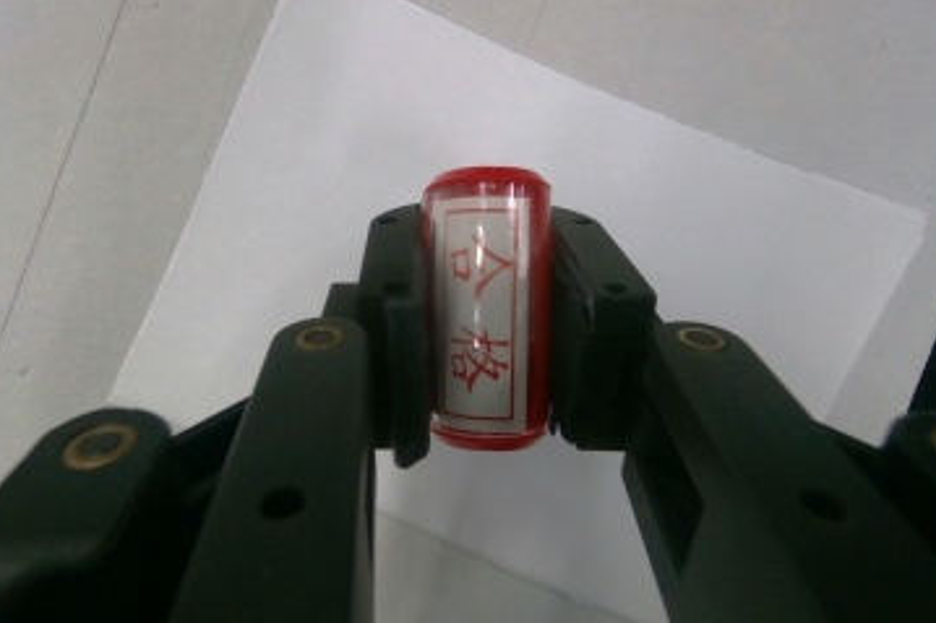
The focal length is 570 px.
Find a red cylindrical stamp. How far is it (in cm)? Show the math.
Position in the image: (483, 202)
Opposite edges: (487, 168), (487, 449)
Size in pixels = 449 - 168 = 281 px
Actual size ≈ 4.8 cm
Distance = focal length · actual size / size in pixels = 570 · 4.8 / 281 = 9.7 cm
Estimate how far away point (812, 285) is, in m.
0.126
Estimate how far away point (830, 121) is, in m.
0.127
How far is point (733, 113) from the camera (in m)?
0.127
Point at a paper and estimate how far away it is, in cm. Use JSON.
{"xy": [384, 100], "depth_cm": 12.7}
